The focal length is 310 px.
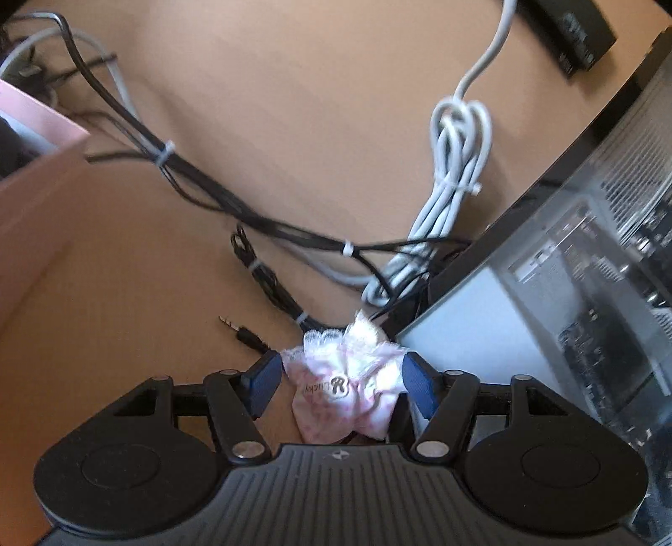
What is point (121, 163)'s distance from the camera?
0.188 m

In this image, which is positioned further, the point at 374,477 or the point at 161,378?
the point at 161,378

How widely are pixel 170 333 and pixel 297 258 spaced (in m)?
0.135

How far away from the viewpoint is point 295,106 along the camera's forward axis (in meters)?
0.202

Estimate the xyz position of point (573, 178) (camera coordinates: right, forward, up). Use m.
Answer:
(0.149, 0.152, 0.067)

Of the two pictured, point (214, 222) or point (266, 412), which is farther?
point (214, 222)

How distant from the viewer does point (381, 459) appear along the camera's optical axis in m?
0.054

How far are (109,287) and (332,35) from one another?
0.215 metres

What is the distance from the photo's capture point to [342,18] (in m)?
0.164

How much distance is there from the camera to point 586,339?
22.7 centimetres

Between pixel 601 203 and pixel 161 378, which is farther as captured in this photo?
pixel 601 203

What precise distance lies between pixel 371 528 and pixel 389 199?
0.784 ft

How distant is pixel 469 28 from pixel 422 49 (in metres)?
0.046

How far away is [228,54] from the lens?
0.173m

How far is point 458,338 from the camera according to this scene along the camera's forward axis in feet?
0.598

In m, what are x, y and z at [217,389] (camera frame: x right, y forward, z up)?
(-0.035, 0.081, -0.030)

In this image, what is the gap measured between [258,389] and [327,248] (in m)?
0.146

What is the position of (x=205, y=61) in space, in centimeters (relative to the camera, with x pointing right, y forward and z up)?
(-9.9, 17.3, 16.3)

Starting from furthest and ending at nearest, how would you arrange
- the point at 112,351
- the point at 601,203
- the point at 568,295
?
the point at 568,295, the point at 601,203, the point at 112,351

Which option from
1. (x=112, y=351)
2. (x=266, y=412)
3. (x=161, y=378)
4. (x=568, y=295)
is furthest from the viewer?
(x=568, y=295)

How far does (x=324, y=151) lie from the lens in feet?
0.731

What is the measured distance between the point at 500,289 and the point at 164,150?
9.45 inches

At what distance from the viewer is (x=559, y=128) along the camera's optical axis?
210 mm
